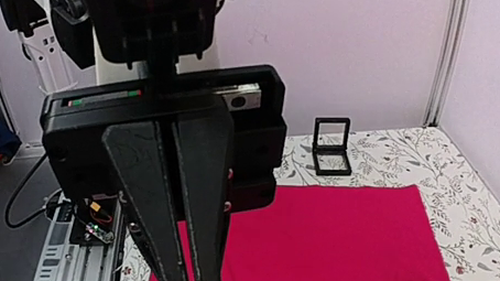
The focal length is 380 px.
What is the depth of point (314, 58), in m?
0.74
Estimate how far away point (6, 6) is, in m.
0.39
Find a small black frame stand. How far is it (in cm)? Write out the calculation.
Pixel: (337, 151)
Endpoints: (332, 118), (332, 175)
Apparent size = 175 - 118 = 57 px
Real size ≈ 11.0 cm
Depth = focal length * real size / apparent size = 380 * 11.0 / 57 = 73.3 cm
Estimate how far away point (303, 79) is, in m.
0.77
